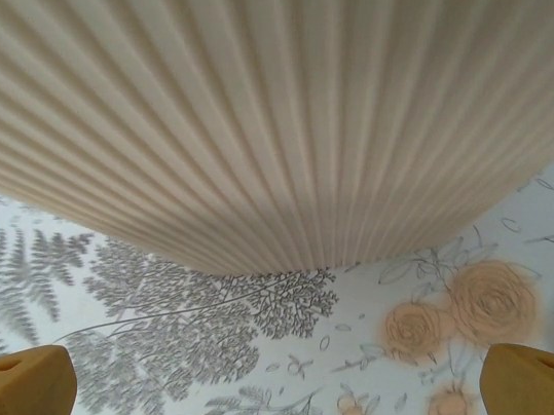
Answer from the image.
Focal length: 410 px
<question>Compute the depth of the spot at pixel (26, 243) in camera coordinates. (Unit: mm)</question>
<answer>about 249mm</answer>
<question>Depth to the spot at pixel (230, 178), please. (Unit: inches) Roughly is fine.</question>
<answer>about 4in</answer>
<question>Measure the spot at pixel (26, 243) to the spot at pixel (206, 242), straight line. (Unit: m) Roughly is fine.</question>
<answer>about 0.16m</answer>
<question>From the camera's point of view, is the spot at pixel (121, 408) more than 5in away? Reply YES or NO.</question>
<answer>YES</answer>
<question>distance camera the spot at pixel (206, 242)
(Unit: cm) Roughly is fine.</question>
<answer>about 15cm</answer>
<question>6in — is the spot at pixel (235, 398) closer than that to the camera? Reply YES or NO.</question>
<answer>NO</answer>
